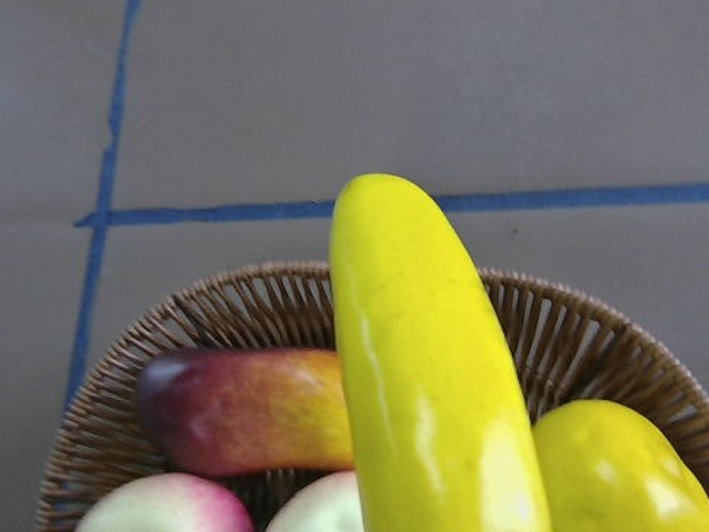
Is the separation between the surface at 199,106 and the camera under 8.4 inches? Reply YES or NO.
NO.

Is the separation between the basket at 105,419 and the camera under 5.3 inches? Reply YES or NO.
NO.

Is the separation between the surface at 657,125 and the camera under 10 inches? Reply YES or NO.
NO.

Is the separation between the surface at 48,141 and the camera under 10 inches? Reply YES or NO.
NO.

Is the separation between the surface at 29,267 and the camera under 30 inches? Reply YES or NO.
YES.

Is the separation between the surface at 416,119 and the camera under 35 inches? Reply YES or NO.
YES.

